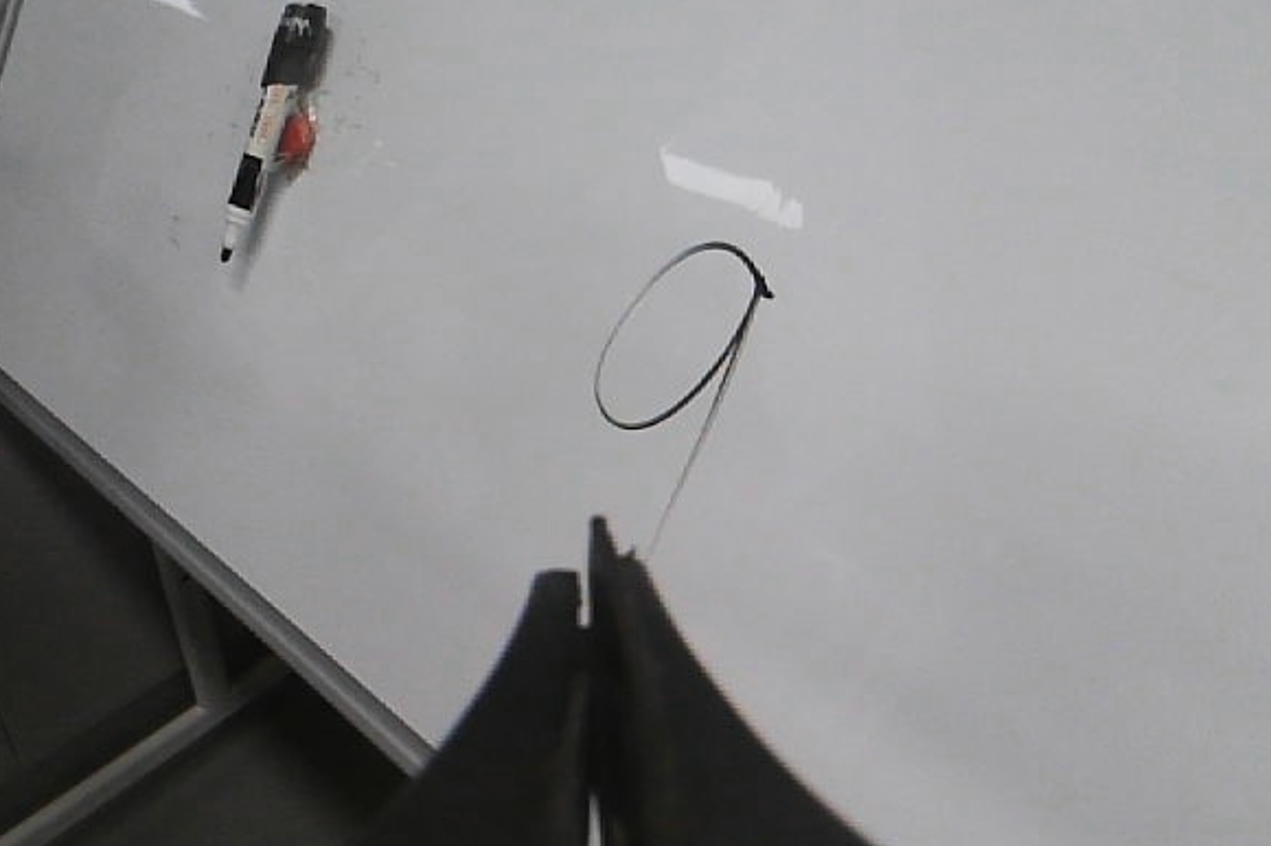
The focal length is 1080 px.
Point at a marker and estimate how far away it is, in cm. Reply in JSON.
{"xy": [299, 40], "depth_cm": 54.7}
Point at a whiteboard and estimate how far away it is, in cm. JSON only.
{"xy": [969, 93], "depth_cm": 37.6}
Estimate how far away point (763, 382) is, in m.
0.414
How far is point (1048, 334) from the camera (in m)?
0.354
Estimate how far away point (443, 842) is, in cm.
6.7
